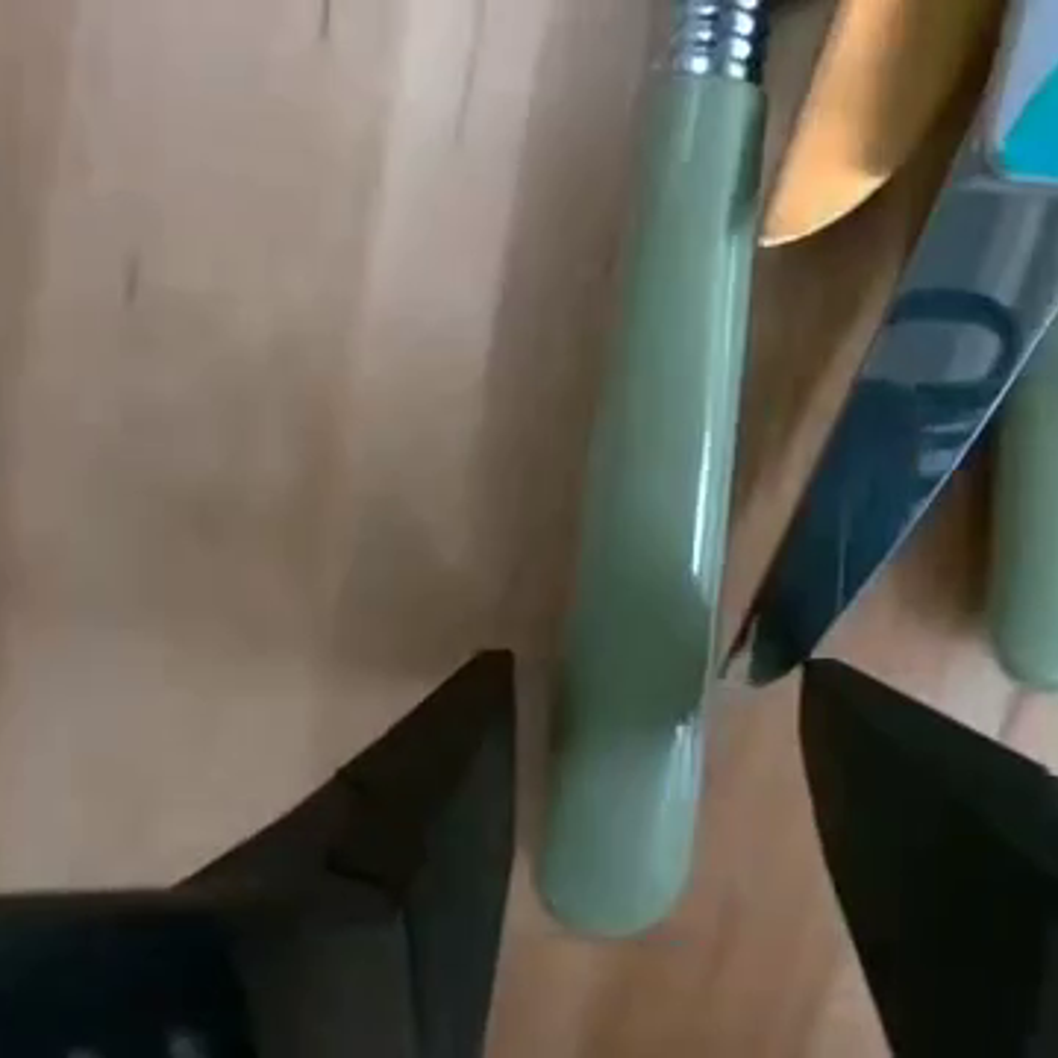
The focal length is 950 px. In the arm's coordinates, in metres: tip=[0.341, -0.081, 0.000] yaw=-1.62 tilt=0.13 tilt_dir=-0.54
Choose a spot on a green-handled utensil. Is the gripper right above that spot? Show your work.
Green-handled utensil: pixel (645, 501)
Spot straight below the gripper: (685, 689)
Offset right in the picture ≈ -0.005 m
Offset up in the picture ≈ 0.023 m
Picture right, in the arm's axes = (cos(yaw), sin(yaw)) = (cos(-1.62), sin(-1.62)) = (-0.049, -0.999)
Picture up, in the arm's axes = (-sin(yaw), cos(yaw)) = (0.999, -0.049)
Move = offset right * picture right + offset up * picture up = -0.005 * (-0.049, -0.999) + 0.023 * (0.999, -0.049) = (0.023, 0.004) m
Goal = tip + move = (0.341, -0.081) + (0.023, 0.004) = (0.364, -0.077) m
Distance to move = sqrt(0.023^2 + 0.004^2) = 0.023 m
Lined up (within 0.02 m)? 0.023 >= 0.02, so no
